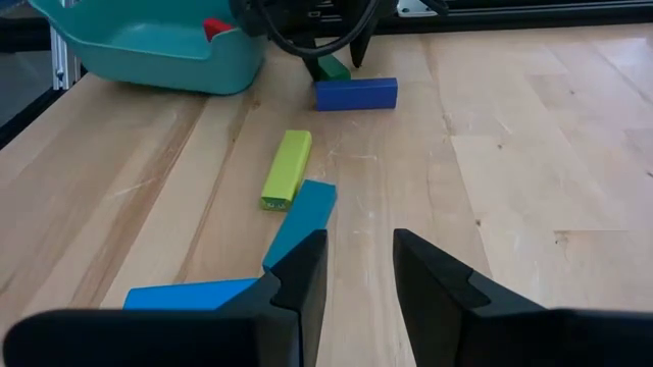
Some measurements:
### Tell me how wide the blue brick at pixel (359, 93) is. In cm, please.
~3 centimetres.

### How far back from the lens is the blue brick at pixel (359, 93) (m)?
~0.31 metres.

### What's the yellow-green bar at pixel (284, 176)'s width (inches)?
~1 inch.

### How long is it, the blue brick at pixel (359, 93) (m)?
~0.07 metres.

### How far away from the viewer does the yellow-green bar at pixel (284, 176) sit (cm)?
~24 centimetres.

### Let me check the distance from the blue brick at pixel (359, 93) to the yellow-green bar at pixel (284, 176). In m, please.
~0.12 metres.

